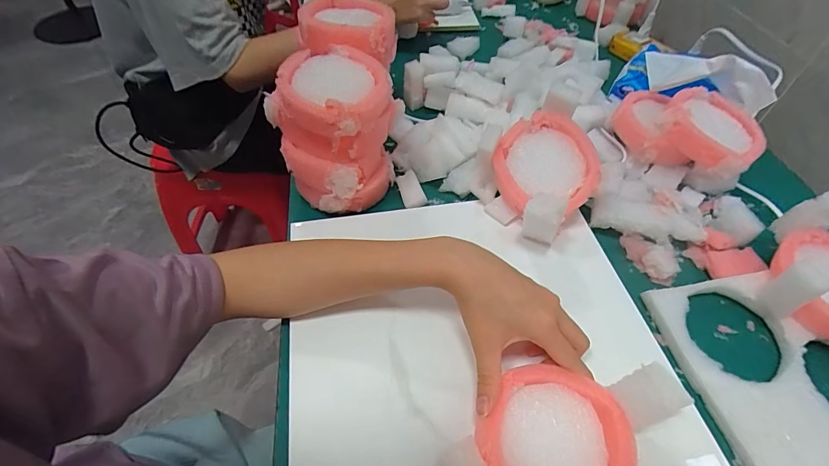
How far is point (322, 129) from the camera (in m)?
0.351
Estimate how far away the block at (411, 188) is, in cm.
43.3
